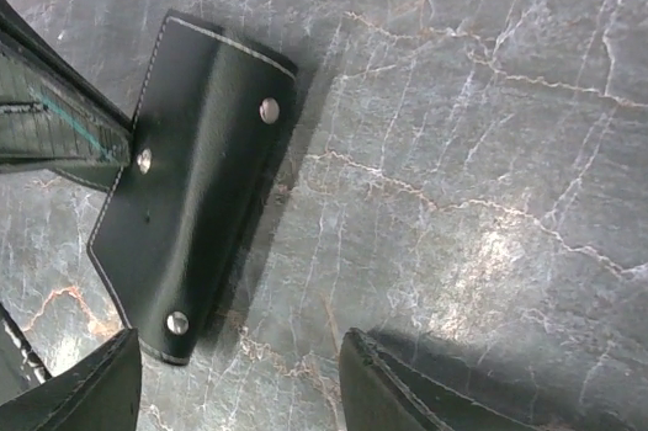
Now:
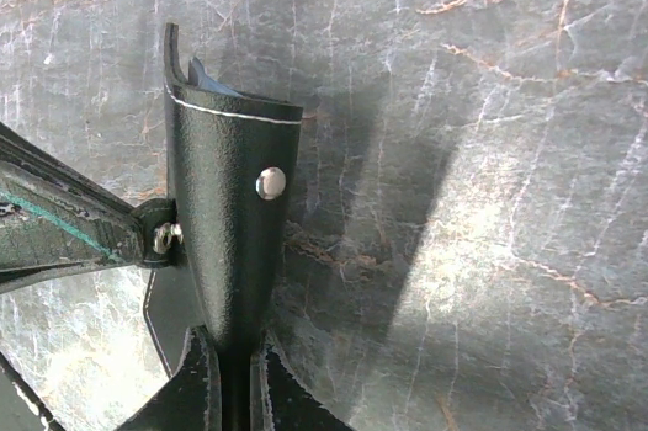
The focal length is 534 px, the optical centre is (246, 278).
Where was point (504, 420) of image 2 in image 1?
[368, 311]
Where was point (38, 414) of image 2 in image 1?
[20, 347]
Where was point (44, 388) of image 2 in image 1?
[27, 323]
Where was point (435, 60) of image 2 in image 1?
[340, 25]
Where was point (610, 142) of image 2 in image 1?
[451, 82]
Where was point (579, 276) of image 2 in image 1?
[425, 188]
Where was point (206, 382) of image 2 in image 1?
on the gripper
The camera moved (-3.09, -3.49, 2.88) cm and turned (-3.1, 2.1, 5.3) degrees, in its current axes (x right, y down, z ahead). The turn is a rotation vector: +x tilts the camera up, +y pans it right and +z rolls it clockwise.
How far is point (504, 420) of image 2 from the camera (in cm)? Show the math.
In image 1: (368, 311)
Lens distortion: small
With the camera's turn undone = (368, 311) rotated by (3.1, -2.1, -5.3) degrees = (349, 272)
Parallax in x = 349 − 504 = -155 px
Pixels from centre = 349 − 246 = 103 px
Depth = (focal length × move right − pixels from centre × move ahead) ÷ parallax = (534 × (-3.09) − 103 × 2.88) ÷ (-155) = (-1650.06 − 296.64) ÷ (-155) = -1946.7 ÷ (-155) = 12.6 cm
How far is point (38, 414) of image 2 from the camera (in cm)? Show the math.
In image 1: (20, 347)
Lens distortion: small
With the camera's turn undone = (20, 347) rotated by (3.1, -2.1, -5.3) degrees = (4, 340)
Parallax in y = 340 − 414 = -74 px
Pixels from centre = 340 − 278 = 62 px
Depth = (focal length × move down − pixels from centre × move ahead) ÷ parallax = (534 × (-3.49) − 62 × 2.88) ÷ (-74) = (-1863.66 − 178.56) ÷ (-74) = -2042.22 ÷ (-74) = 27.6 cm
